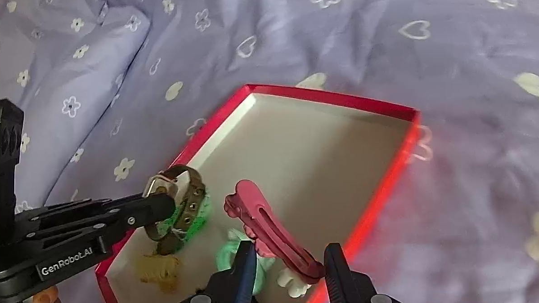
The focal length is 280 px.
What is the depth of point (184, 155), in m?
0.29
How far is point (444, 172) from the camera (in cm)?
18.6
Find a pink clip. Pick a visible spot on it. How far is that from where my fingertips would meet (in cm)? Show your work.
Where the fingertips would meet: at (289, 254), depth ≈ 12.9 cm
Pink clip: at (248, 203), depth ≈ 13.1 cm
Ahead = object depth − fingertip depth = 13.1 − 12.9 = 0.2 cm
Right of the fingertips ≈ -2.0 cm
Down from the fingertips ≈ -2.4 cm
Total distance = √(ahead² + right² + down²) = √(0.2² + (-2.0)² + (-2.4)²) = 3.1 cm
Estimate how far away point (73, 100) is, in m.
0.44
